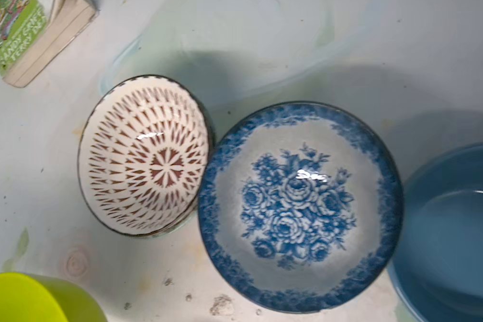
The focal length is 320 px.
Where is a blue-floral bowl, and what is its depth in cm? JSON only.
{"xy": [300, 200], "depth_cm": 23.2}
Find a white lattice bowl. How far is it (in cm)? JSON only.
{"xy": [147, 136], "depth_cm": 28.6}
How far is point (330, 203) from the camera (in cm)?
22.3
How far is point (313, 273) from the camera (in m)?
0.213
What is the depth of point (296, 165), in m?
0.230
